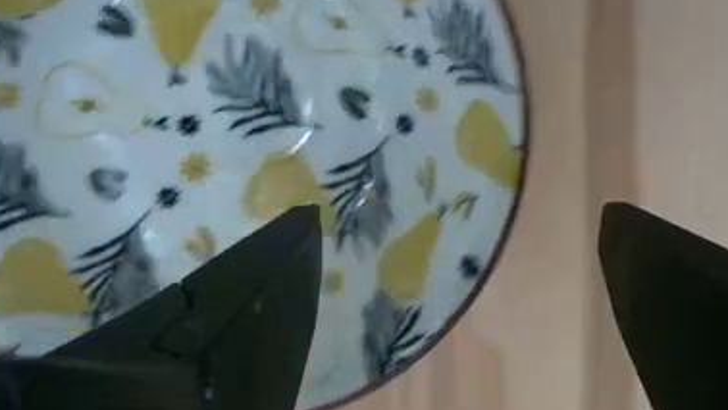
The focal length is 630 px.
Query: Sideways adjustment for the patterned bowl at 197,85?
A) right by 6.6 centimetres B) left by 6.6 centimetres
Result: B
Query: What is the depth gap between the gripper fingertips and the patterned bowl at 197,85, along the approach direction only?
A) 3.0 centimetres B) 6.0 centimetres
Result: B
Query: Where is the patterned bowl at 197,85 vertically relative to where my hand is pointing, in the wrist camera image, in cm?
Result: Up by 1.0 centimetres
